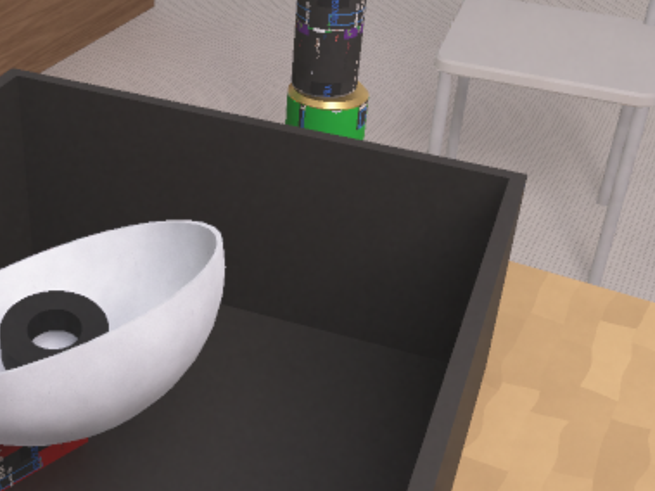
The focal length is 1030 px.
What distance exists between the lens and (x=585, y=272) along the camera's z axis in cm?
230.7

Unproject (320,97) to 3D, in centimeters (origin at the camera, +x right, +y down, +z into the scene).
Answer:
(-0.6, -11.6, 81.2)

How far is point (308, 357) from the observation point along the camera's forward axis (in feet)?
2.60

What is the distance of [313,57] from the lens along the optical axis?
795mm

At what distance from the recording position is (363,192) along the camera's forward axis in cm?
74.6

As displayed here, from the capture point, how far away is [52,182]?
82.5cm

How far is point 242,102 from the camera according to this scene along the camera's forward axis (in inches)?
113.45

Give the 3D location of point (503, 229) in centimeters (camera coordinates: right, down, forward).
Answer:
(10.9, -1.0, 65.1)

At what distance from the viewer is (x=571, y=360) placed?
0.82m

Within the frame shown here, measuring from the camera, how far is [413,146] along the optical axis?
274.4 cm

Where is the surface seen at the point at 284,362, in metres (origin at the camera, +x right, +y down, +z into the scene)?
(-0.033, 0.088, 0.784)

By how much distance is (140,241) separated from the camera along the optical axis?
0.64 metres
